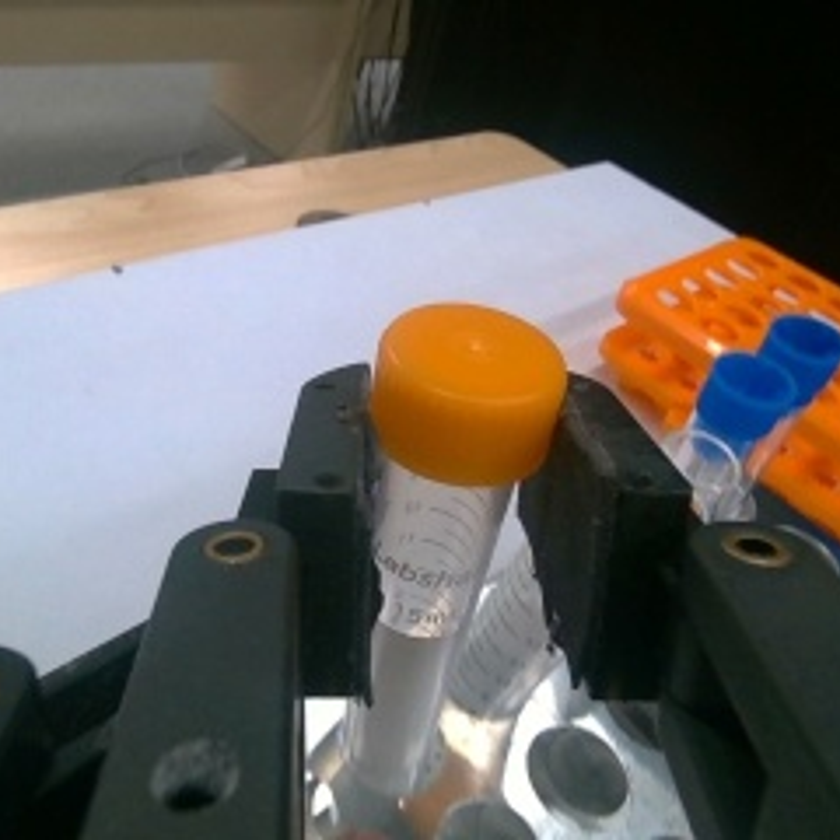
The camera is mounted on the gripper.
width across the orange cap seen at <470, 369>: 2 centimeters
